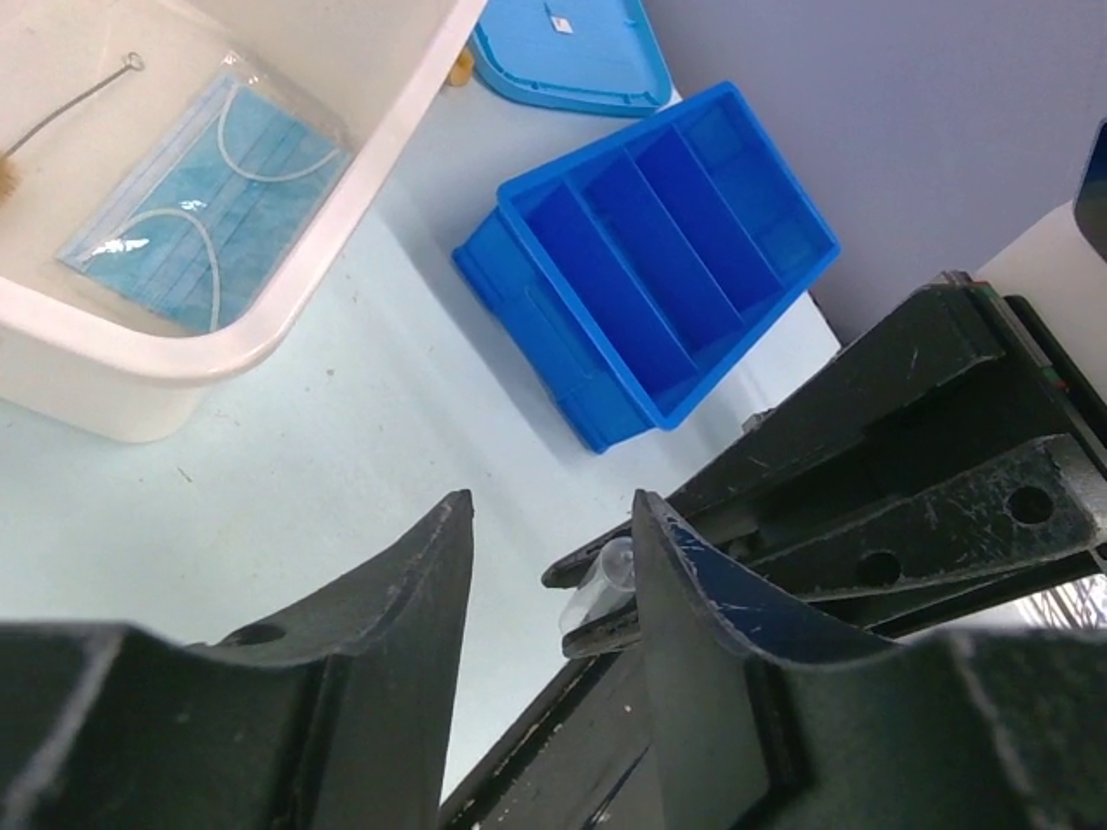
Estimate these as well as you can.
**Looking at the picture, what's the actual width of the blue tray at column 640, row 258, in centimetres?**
That'd be about 19.5 centimetres.

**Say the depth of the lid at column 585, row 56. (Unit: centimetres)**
Close to 65.7 centimetres.

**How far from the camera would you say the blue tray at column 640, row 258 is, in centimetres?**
59.9 centimetres or so.

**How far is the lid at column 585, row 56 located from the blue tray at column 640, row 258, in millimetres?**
About 225 millimetres apart.

